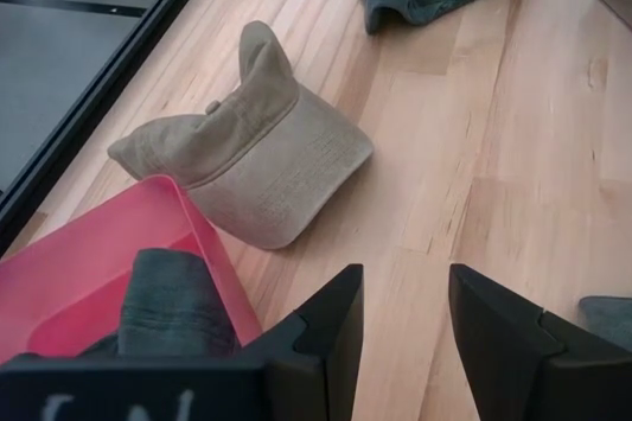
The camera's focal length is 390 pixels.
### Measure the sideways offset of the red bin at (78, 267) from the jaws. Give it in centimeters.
24.0 cm left

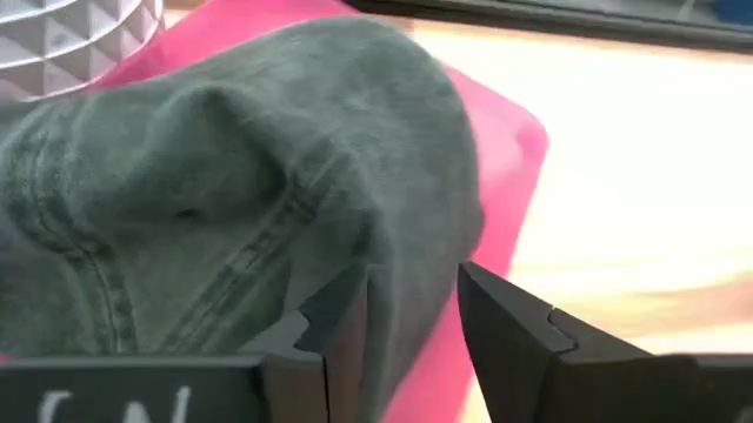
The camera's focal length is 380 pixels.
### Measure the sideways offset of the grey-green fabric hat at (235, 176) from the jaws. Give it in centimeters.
6.3 cm left

